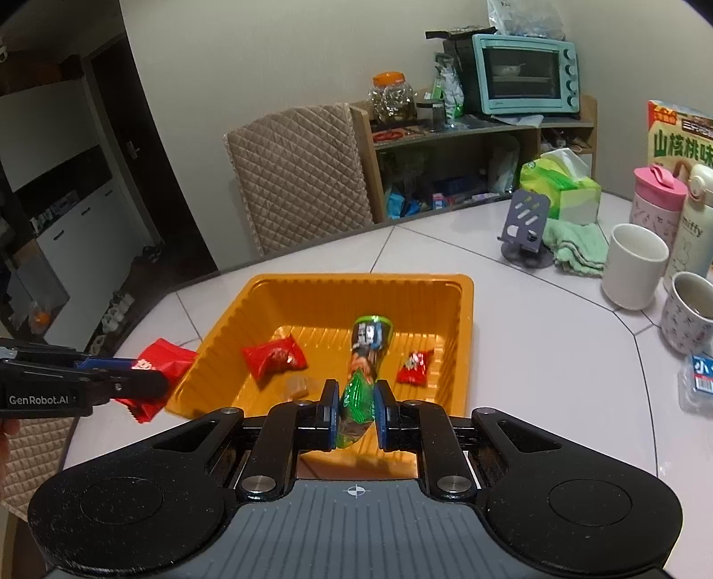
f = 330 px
Query: Distance from camera: which is greater, the brownish candy located at (x=298, y=385) or the green-wrapped candy located at (x=356, y=392)?
Result: brownish candy
Query: Say which is nearer to the lens: the spot at pixel (x=148, y=451) or the spot at pixel (x=309, y=476).
Result: spot at pixel (x=148, y=451)
Query: How much more distant than the spot at pixel (x=408, y=376) is the spot at pixel (x=626, y=167)? I need it in metres. Digits only.
Result: 0.502
